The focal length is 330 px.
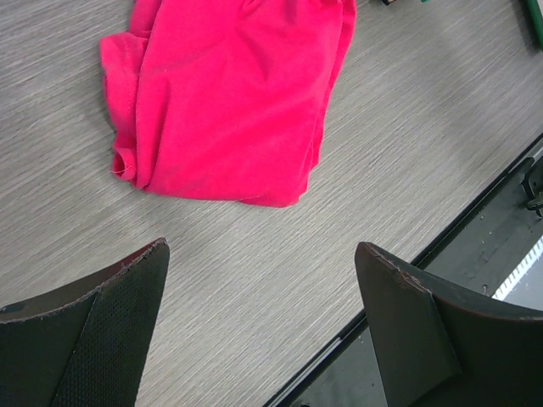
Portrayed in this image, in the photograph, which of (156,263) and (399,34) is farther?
(399,34)

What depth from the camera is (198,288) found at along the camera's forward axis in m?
0.29

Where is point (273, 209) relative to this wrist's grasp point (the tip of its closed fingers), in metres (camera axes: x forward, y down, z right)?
(0.166, -0.015, 0.005)

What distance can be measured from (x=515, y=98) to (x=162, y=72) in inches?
18.62

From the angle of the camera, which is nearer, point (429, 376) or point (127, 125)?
point (429, 376)

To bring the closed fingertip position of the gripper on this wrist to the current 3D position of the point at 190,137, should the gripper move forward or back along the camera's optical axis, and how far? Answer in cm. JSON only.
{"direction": "forward", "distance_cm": 9.0}

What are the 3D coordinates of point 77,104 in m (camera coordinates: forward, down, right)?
(0.248, -0.076, -0.147)

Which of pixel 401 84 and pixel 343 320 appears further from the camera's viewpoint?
pixel 401 84

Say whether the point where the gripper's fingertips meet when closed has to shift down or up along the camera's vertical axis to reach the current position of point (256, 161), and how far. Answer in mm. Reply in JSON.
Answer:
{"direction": "up", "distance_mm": 53}

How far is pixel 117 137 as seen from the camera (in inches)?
9.70

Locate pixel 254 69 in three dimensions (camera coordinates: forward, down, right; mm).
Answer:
(253, -103, -14)

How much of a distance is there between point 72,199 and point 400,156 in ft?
1.07

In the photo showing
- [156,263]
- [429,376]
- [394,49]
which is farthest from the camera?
[394,49]

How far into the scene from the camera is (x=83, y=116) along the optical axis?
25.0cm

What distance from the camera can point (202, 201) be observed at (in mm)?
288

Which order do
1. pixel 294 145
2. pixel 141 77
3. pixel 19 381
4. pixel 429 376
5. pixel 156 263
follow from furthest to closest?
pixel 294 145
pixel 141 77
pixel 156 263
pixel 429 376
pixel 19 381

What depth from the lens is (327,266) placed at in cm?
34.0

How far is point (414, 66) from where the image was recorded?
0.38m

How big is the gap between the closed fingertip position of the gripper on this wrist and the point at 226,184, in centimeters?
12.4

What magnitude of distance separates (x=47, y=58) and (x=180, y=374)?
270 mm

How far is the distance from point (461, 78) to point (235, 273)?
365 millimetres

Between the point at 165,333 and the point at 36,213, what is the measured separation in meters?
0.14

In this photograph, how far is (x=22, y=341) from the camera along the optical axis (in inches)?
2.30

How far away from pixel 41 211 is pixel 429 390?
0.27 metres

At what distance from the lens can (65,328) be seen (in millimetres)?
71

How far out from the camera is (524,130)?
0.47 m

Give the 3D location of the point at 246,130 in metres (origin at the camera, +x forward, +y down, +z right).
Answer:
(0.254, -0.057, -0.020)
